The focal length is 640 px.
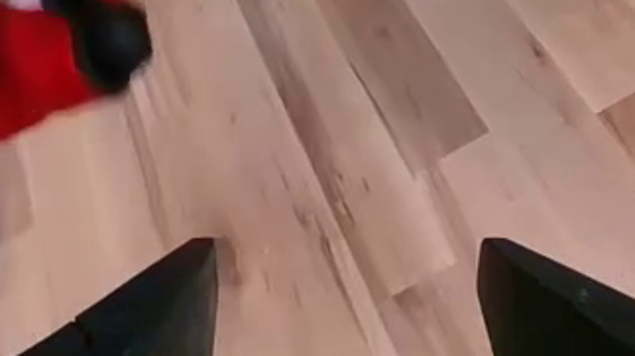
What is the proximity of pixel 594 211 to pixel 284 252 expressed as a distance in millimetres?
150

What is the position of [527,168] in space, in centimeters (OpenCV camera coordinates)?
(9.8, -0.5, 30.1)

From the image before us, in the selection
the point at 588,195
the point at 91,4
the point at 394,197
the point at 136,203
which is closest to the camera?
the point at 91,4

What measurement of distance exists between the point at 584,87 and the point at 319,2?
0.529 ft

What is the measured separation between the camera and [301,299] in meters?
0.321

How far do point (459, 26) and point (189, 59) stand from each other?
17.1 cm

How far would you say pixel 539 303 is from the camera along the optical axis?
8.6 centimetres

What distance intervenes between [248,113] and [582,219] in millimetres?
189

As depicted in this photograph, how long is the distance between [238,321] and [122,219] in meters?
0.104

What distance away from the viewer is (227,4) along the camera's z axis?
1.345 feet

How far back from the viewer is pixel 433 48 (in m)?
0.341

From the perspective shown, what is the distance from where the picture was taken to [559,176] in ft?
0.963

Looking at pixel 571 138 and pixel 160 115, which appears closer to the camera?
pixel 571 138

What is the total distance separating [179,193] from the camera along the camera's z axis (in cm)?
37.2

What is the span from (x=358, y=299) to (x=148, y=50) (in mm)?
158

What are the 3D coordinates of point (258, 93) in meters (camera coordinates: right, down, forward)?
(-0.035, -0.050, 0.375)

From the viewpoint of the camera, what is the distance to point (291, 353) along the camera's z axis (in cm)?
31.3

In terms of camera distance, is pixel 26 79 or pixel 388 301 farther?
pixel 388 301

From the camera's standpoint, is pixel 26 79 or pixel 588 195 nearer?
pixel 26 79

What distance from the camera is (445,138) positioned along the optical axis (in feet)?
1.053

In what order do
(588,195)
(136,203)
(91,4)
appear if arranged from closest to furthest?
(91,4)
(588,195)
(136,203)

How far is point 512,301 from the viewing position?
0.307 feet

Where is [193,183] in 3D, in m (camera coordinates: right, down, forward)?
(-0.072, 0.003, 0.371)
